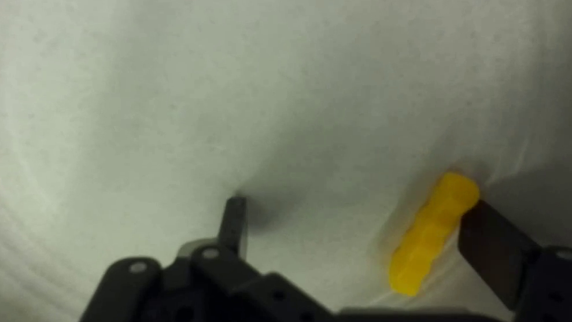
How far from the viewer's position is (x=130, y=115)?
146 mm

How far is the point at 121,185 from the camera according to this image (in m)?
0.159

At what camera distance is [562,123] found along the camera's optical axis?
0.133 metres

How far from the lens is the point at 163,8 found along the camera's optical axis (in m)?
0.131

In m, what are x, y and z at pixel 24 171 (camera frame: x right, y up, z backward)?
(-0.098, -0.004, -0.156)

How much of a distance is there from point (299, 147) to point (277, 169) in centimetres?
1.2

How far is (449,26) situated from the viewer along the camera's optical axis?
132mm

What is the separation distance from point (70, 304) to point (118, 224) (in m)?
0.045

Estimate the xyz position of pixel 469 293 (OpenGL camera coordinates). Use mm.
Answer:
(69, -50, -162)

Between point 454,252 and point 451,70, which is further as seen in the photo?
point 454,252

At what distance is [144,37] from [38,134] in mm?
55

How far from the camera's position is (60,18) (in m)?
0.132

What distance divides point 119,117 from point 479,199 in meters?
0.130

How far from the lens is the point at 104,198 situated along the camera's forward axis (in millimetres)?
162

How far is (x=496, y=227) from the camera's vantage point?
136 millimetres

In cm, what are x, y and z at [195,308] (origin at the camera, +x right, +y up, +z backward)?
(-2.5, -4.0, -11.5)

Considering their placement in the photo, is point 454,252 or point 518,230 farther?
point 454,252

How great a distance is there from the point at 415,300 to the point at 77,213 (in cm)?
14.0

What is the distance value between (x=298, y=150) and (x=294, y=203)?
0.074ft

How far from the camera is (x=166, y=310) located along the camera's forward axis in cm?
11.0

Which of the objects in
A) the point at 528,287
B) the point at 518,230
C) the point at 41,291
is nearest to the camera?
the point at 528,287

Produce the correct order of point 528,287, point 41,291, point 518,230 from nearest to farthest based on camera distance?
point 528,287 → point 518,230 → point 41,291

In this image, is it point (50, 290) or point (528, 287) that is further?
point (50, 290)
